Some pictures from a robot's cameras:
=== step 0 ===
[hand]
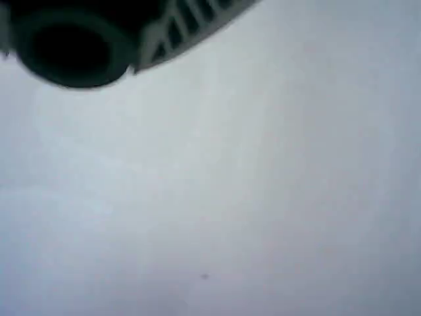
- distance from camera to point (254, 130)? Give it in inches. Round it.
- Estimated at 9 inches.
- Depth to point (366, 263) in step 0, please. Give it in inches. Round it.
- That's 10 inches.
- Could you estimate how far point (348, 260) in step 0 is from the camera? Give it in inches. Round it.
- The depth is 10 inches.
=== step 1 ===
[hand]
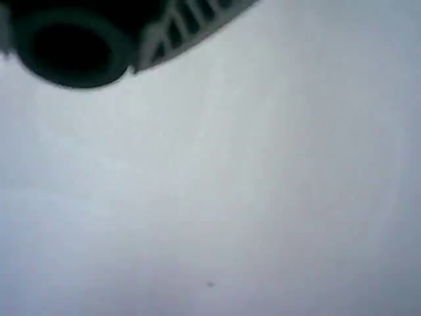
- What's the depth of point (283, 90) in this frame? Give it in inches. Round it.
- 8 inches or so.
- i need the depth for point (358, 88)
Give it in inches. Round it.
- Estimated at 8 inches.
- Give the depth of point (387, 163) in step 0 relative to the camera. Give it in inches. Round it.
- 9 inches.
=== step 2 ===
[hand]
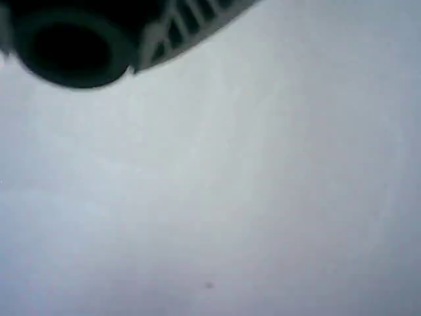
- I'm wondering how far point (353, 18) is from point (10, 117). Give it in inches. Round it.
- They're about 10 inches apart.
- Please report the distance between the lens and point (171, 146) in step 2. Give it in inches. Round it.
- Around 9 inches.
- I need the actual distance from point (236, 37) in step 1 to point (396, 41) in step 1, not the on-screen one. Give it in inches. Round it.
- It comes to 4 inches.
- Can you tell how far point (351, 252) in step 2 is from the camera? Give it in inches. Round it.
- Estimated at 10 inches.
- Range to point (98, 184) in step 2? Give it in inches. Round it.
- 9 inches from the camera.
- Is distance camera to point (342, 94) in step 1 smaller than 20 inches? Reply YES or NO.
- YES
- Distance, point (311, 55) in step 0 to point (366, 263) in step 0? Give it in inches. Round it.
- It comes to 7 inches.
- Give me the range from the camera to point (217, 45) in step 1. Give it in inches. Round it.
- The depth is 8 inches.
